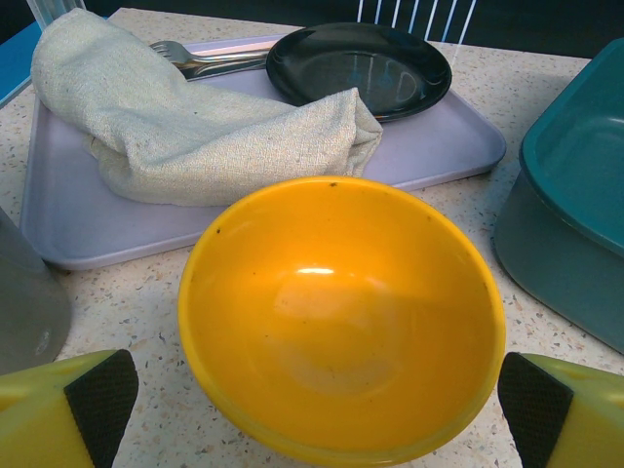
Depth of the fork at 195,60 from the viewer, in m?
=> 0.321 meters.
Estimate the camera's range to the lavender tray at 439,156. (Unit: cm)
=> 26.6 centimeters or so.
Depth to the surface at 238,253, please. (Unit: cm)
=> The surface at 238,253 sits about 15.5 centimeters away.
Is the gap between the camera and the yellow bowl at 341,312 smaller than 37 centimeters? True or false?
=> true
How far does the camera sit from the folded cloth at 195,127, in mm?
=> 236 millimeters, roughly.
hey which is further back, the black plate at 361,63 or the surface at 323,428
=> The black plate at 361,63 is more distant.
